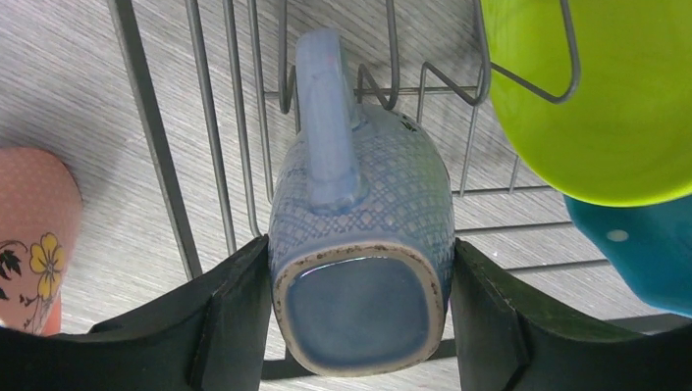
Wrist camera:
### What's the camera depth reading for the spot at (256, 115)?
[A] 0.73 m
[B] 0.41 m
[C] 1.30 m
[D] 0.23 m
D

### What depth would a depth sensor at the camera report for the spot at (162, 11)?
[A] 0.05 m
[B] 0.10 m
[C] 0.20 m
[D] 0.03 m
C

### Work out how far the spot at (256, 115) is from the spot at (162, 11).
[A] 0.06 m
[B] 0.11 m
A

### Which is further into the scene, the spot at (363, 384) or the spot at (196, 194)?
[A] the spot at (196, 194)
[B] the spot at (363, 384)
B

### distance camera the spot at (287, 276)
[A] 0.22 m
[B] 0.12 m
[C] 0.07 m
B

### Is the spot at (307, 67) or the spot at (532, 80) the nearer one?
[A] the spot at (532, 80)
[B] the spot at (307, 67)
B

